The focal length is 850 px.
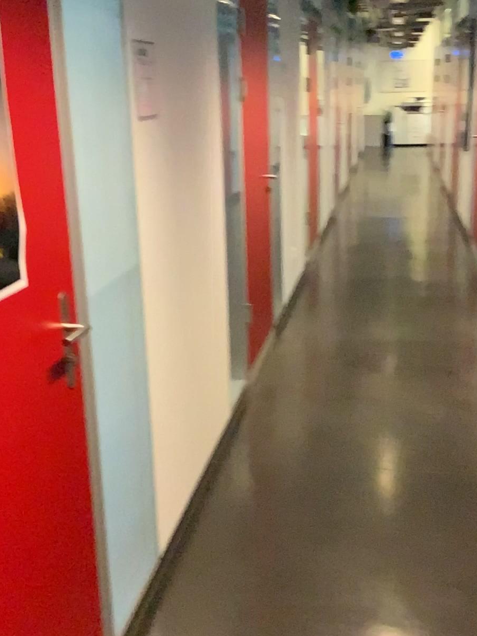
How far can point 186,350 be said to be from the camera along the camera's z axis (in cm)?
332

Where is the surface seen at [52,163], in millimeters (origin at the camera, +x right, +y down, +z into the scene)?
(-416, -344, 1904)

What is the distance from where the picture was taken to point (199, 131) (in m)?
3.23

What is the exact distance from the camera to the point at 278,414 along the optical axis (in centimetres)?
420

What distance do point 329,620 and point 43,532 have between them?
1068 mm

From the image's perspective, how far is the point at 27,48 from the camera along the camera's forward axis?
5.60 ft

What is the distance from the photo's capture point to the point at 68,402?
2018mm

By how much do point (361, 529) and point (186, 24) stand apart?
6.38 feet

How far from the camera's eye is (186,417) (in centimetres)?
333

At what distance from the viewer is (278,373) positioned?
4.77 m

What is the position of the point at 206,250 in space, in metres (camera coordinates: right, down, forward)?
(-0.12, -0.26, 3.28)

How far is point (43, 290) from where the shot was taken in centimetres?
186

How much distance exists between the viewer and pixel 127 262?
240 cm

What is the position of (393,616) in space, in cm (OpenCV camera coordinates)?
(47, 91, 257)
